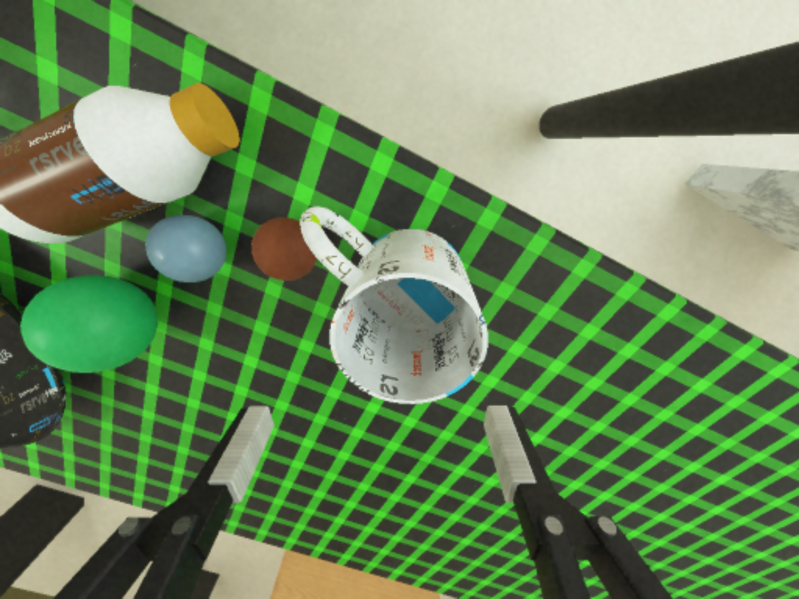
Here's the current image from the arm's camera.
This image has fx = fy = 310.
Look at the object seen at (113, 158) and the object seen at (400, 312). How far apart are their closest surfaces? 5.1 cm
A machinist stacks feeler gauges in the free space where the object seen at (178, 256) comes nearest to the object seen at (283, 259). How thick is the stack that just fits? 2.2 cm
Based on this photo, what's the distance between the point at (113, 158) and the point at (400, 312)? 17.6 cm
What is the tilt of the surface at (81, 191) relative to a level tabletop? 24°
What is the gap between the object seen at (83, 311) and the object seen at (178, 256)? 3.6 cm
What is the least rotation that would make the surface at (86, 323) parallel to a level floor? 49°
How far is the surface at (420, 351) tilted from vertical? 0°
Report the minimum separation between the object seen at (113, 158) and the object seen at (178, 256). 0.7 cm
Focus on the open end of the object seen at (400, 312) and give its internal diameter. 7.4 cm
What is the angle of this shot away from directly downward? 27°
